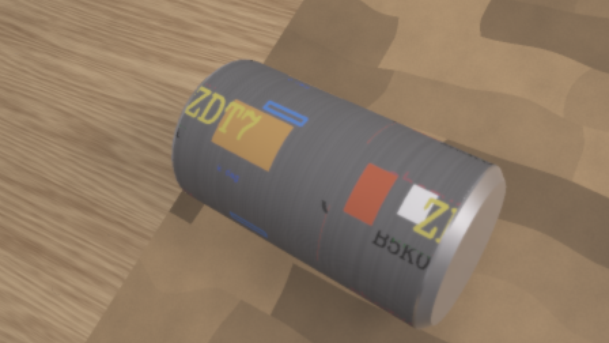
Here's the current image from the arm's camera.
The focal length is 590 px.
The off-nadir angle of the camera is 30 deg.
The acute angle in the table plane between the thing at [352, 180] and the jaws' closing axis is 34 deg.
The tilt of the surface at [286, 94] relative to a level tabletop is 29 deg.
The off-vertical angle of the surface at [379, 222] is 68 deg.
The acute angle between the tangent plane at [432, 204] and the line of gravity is 89 deg.
